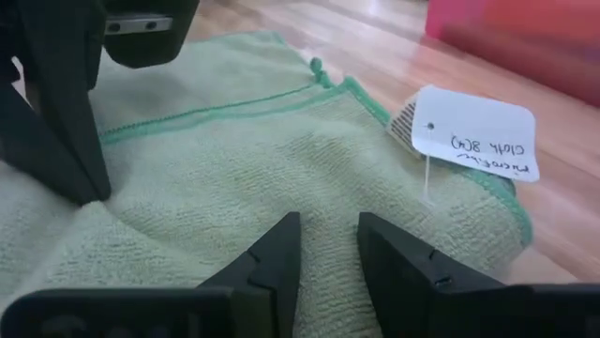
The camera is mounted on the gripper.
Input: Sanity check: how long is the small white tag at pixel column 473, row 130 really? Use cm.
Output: 5.0 centimetres end to end.
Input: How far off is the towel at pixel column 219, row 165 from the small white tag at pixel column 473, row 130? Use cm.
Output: I'd say 11.2 centimetres.
